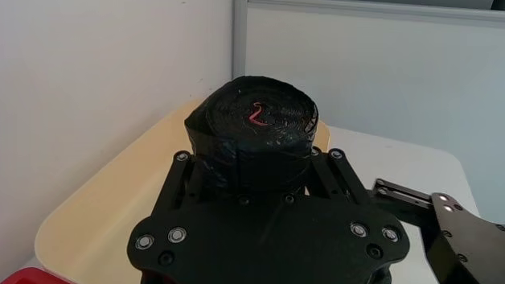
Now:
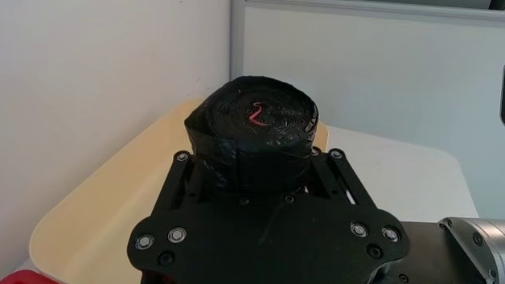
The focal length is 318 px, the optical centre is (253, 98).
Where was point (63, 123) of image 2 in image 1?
[67, 123]
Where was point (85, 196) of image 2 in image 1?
[88, 195]
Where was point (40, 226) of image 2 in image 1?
[44, 224]
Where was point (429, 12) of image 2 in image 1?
[431, 13]
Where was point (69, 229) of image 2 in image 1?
[73, 228]
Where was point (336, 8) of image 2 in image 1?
[338, 9]
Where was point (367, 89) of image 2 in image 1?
[368, 90]
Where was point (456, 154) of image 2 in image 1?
[458, 154]
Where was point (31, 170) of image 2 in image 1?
[36, 169]
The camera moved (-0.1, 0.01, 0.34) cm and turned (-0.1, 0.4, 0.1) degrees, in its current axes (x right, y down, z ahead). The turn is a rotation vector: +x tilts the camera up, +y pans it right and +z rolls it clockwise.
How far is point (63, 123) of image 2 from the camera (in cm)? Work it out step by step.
Same point in image 1: (67, 123)
Lens distortion: small
Corrected for the turn = (67, 123) rotated by (0.1, -0.4, -0.1) degrees = (64, 123)
Parallax in x = 64 - 63 = 1 px, too small to triangulate
Depth by eye ≈ 38.6 cm
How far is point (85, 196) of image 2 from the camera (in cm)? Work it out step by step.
Same point in image 1: (88, 195)
Lens distortion: small
Corrected for the turn = (88, 195) rotated by (0.1, -0.4, -0.1) degrees = (85, 195)
Parallax in y = 195 - 196 = -1 px, too small to triangulate
Depth by eye ≈ 38.9 cm
